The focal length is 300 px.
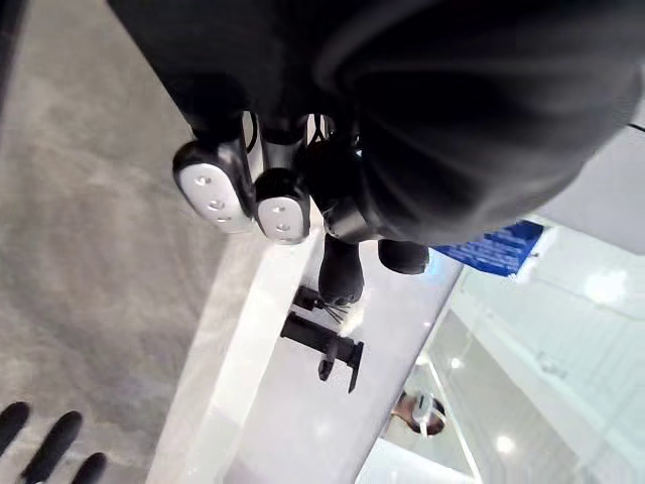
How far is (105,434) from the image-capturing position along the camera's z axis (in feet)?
0.66

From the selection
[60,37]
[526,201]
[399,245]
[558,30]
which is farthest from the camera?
[60,37]

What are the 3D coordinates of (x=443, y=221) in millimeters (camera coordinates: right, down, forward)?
(26, -8, 70)

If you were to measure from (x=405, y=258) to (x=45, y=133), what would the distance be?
20.6 centimetres

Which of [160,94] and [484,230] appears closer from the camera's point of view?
[484,230]

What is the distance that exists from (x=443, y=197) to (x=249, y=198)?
61mm

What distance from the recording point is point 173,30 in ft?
0.19

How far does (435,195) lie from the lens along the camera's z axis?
0.217ft

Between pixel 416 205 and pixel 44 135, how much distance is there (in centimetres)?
21.2

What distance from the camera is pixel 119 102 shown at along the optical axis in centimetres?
16.2

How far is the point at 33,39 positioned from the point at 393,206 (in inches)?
8.73

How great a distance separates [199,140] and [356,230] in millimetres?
51

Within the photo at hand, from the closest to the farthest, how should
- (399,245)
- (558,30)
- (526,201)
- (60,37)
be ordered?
1. (558,30)
2. (526,201)
3. (399,245)
4. (60,37)

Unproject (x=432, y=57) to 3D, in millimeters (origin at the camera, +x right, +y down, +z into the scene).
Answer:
(17, -32, 49)

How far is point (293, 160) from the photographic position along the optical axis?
3.79 inches

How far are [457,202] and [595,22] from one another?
34 mm

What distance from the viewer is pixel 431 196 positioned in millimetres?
67

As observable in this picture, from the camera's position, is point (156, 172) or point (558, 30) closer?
point (558, 30)

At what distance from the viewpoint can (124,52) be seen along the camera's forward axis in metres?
0.16

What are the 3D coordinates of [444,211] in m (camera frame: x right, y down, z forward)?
(0.026, -0.010, 0.068)

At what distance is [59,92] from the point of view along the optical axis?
16.4cm

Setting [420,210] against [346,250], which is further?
[346,250]

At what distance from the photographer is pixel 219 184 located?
0.09 meters
